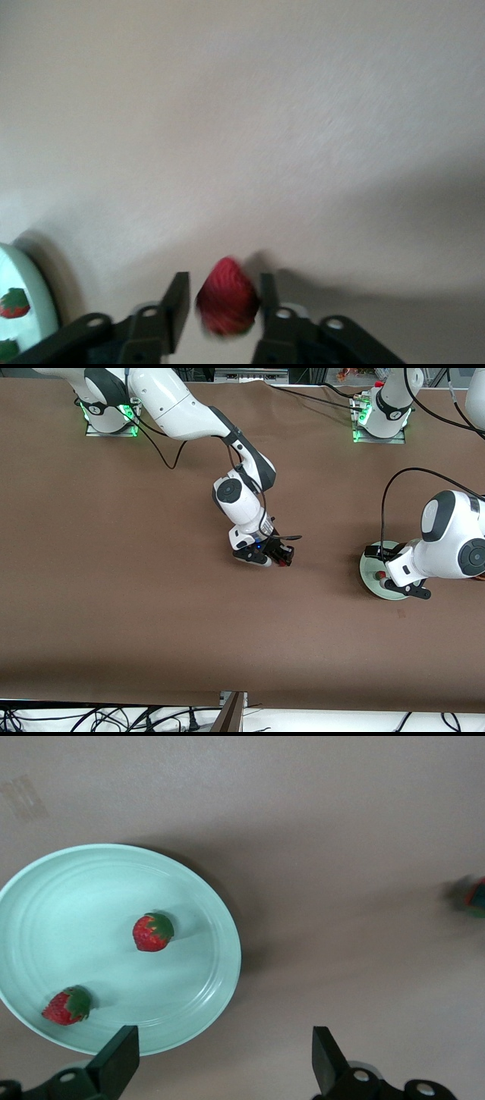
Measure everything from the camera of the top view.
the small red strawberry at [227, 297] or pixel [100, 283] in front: the small red strawberry at [227, 297]
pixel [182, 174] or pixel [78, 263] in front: pixel [182, 174]
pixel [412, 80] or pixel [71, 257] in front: pixel [412, 80]
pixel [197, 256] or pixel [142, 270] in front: pixel [197, 256]
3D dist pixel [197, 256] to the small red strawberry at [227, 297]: 6.6 cm
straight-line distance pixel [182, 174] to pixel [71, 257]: 18.1 cm
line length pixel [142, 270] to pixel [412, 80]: 22.3 cm
